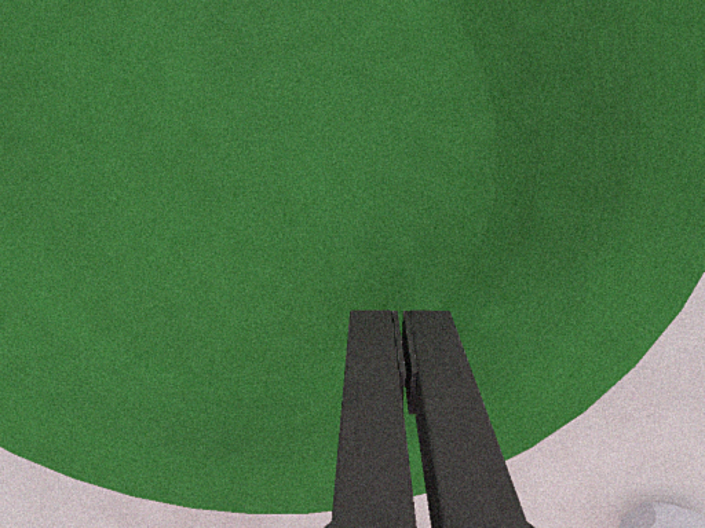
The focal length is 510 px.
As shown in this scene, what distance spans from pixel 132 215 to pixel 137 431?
5.9 centimetres

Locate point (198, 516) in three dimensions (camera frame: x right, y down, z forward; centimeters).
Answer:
(-5.0, 8.3, 16.8)

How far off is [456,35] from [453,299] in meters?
0.055

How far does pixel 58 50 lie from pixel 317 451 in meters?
0.105

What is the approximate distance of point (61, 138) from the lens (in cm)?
9.7

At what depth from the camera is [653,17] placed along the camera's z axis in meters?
0.077

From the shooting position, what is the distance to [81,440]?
13.0 cm

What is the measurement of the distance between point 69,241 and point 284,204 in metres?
0.047

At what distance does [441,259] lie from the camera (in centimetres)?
11.0

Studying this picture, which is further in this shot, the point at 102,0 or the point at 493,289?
the point at 493,289

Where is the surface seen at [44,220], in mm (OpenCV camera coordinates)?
(-64, -9, 107)

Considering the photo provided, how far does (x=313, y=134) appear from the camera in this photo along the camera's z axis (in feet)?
0.314

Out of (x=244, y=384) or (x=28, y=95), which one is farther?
(x=244, y=384)

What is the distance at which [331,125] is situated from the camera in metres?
0.095

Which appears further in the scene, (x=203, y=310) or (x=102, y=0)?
(x=203, y=310)

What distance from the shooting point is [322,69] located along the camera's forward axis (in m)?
0.090

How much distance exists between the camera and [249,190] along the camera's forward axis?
102 millimetres

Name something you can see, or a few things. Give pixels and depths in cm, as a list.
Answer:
- plate [320, 202]: 10.3 cm
